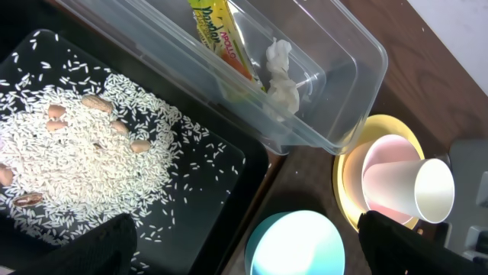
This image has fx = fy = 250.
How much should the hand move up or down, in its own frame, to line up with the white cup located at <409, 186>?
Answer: 4.0 in down
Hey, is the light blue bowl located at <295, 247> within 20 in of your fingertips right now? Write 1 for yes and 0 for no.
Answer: 1
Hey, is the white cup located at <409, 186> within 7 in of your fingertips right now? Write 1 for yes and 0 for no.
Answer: 0
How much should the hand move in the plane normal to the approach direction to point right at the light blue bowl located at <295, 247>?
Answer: 2.4 in right; 7.2 in down
